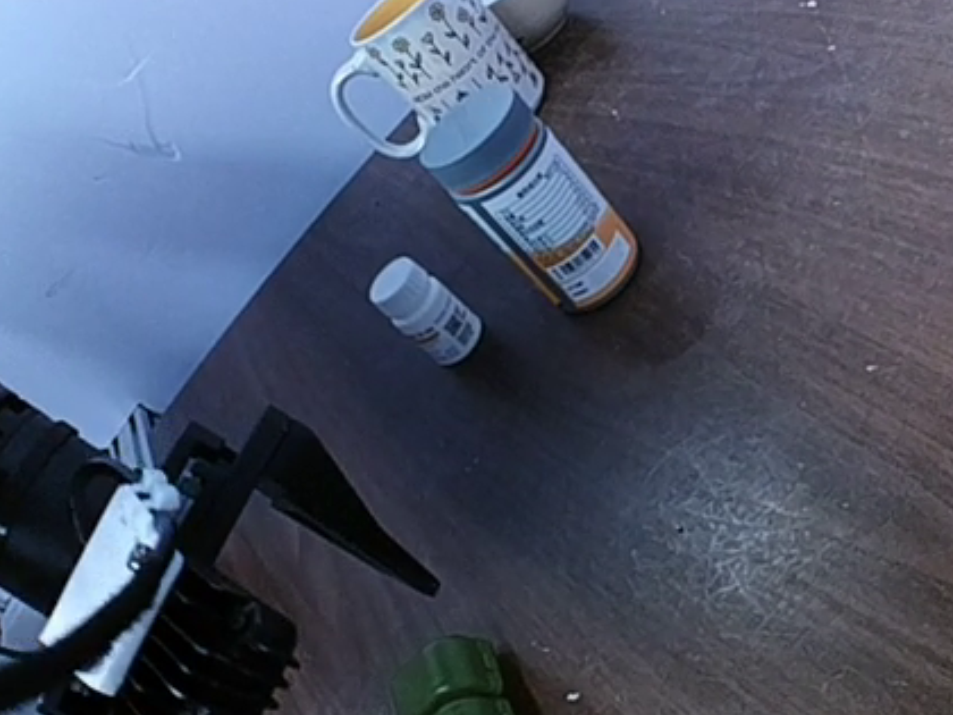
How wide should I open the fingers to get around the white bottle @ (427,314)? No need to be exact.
0.03m
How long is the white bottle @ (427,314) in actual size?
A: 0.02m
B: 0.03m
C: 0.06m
C
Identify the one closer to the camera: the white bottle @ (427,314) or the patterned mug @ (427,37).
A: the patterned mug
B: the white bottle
B
